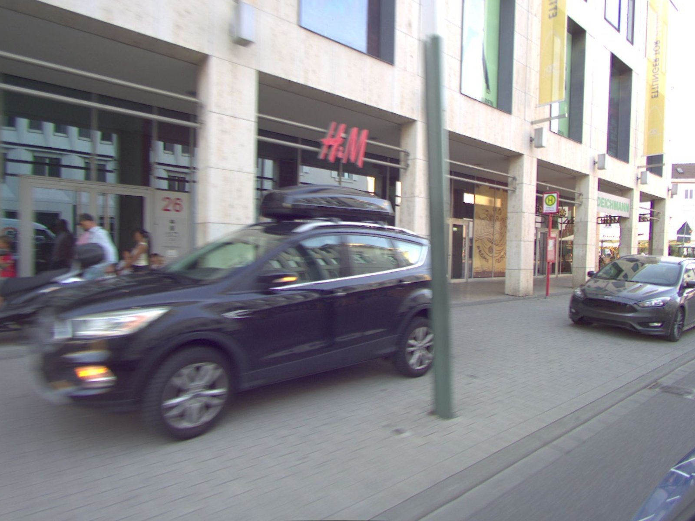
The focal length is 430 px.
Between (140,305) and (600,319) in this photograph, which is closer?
(140,305)

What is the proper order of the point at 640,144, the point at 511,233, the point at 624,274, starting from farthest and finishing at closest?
the point at 640,144, the point at 511,233, the point at 624,274

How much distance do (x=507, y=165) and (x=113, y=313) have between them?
15.0 metres

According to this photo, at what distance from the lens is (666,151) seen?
22338 millimetres

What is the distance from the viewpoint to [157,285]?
3.38m

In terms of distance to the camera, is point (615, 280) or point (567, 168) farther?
point (567, 168)

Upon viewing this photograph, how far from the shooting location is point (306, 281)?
182 inches

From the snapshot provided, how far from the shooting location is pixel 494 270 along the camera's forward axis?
18395 mm

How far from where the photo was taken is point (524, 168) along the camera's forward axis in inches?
523

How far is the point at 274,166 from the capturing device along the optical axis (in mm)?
14865

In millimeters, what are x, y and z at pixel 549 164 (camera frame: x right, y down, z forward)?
(7067, -3238, 15263)

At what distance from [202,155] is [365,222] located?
3.68 metres

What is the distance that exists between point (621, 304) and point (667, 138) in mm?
15630

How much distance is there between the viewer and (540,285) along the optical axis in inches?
644

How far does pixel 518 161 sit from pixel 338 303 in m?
11.2

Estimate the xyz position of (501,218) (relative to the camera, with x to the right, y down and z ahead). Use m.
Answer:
(6.54, -1.72, 18.56)

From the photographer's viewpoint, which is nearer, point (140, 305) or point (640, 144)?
point (140, 305)

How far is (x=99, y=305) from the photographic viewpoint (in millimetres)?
3012

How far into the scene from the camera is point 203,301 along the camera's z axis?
3223 mm

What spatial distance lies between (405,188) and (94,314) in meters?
8.19

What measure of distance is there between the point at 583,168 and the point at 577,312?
9597mm

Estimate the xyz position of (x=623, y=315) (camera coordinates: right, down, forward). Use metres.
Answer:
(4.86, 0.93, 7.73)

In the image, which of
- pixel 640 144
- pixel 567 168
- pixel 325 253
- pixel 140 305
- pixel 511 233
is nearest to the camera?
pixel 140 305
